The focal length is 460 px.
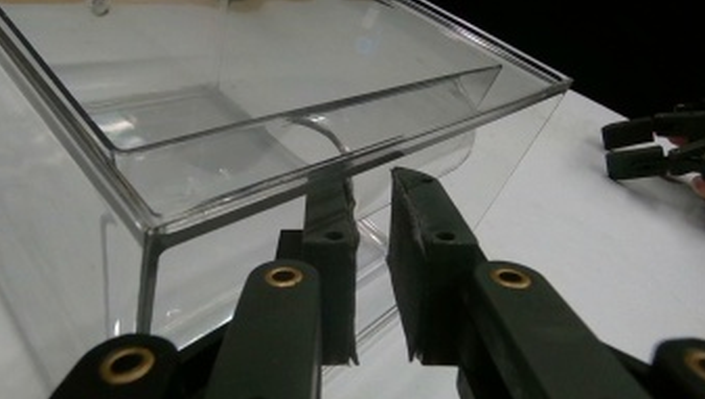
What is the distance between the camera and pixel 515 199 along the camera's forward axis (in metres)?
0.32

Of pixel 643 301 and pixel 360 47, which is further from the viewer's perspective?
pixel 643 301

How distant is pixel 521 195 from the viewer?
0.33 meters

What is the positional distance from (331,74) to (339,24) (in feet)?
0.09

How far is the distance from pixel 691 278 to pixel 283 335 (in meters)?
0.35

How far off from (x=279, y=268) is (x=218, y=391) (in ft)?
0.08

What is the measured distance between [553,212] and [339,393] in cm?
22.4

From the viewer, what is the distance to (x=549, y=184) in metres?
0.36

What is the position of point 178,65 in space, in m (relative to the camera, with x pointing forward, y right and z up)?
(0.288, -0.114, 0.088)

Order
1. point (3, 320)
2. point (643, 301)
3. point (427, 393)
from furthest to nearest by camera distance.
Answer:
1. point (643, 301)
2. point (427, 393)
3. point (3, 320)

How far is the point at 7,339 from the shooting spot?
0.14m

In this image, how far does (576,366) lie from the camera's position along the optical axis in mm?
55

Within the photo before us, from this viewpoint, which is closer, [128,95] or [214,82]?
[128,95]

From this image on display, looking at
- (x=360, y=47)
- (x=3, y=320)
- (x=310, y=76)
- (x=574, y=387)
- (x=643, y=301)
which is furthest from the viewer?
(x=643, y=301)

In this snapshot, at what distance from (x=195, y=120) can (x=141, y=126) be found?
0.106 ft

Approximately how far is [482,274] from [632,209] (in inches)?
14.25

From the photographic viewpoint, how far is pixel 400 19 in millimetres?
197

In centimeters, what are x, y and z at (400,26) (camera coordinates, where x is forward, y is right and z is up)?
(19.8, 2.1, 7.6)

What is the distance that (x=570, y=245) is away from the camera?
30.0cm

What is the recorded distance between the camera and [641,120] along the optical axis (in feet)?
1.43

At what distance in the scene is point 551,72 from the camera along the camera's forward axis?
6.38 inches

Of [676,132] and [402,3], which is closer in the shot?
[402,3]

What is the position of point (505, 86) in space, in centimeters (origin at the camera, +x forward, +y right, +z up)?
(16.3, 5.4, 4.0)
